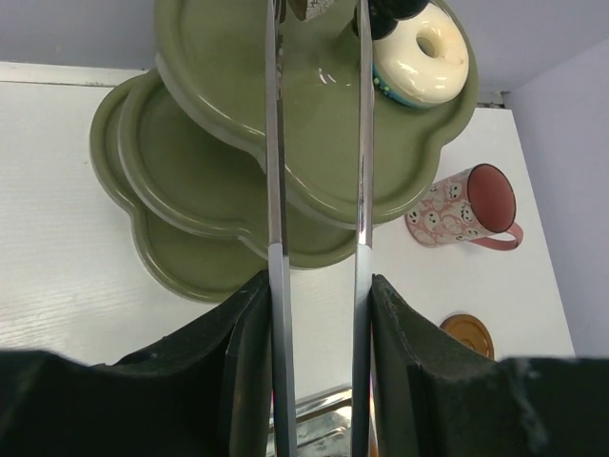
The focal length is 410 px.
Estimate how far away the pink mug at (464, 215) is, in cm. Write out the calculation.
Real span ≈ 8.6 cm
Opposite edges: (464, 170), (464, 240)
Span in the image = 240 - 170 = 70 px
Distance from the camera = focal length * real span / span in the image = 410 * 8.6 / 70 = 50.4 cm
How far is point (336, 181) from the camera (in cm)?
22.6
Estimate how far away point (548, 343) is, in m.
0.684
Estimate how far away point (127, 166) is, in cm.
27.9
